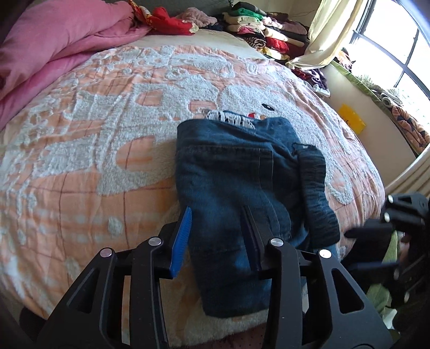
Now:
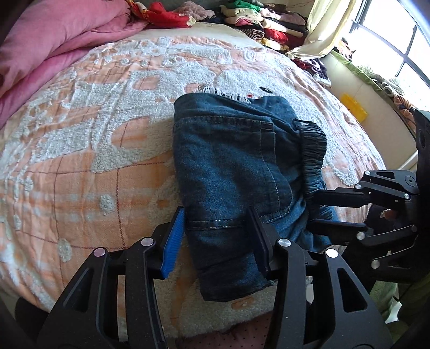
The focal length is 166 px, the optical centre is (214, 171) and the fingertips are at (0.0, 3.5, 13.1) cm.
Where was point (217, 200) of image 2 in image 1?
[217, 228]
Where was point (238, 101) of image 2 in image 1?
[239, 127]
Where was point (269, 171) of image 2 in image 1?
[266, 197]
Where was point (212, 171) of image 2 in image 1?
[212, 201]
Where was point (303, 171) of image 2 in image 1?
[302, 194]
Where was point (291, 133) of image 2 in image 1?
[289, 158]
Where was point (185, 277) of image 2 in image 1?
[190, 295]
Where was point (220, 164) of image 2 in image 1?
[220, 194]
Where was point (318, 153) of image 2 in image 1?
[316, 176]
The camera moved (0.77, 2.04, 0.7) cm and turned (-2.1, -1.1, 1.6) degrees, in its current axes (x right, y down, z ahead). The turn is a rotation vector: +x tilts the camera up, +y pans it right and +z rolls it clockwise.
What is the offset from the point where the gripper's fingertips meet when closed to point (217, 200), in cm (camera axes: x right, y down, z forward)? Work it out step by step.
Same point in image 1: (217, 228)
Lens distortion: too large to triangulate
Estimated depth ≈ 11.9 cm
Right of the camera = (x − centre x) × depth ÷ focal length = (217 − 214) × 11.9 ÷ 166 = 0.2 cm
Down from the camera = (y − centre y) × depth ÷ focal length = (200 − 171) × 11.9 ÷ 166 = 2.1 cm
Offset = (right, down, depth) − fingertips = (0.2, 2.1, 11.9) − (0.0, 3.5, 13.1) = (0.2, -1.4, -1.2) cm
Would closing now pinch that exact spot? maybe
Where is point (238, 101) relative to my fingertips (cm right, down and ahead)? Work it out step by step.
Same point in image 1: (239, 127)
Lens distortion: too large to triangulate
Estimated depth ≈ 16.7 cm
Right of the camera ≈ 2.6 cm
Down from the camera ≈ -7.5 cm
Offset = (right, down, depth) − fingertips = (2.6, -7.5, 16.7) − (0.0, 3.5, 13.1) = (2.6, -11.0, 3.6) cm
Would closing now pinch that exact spot? no
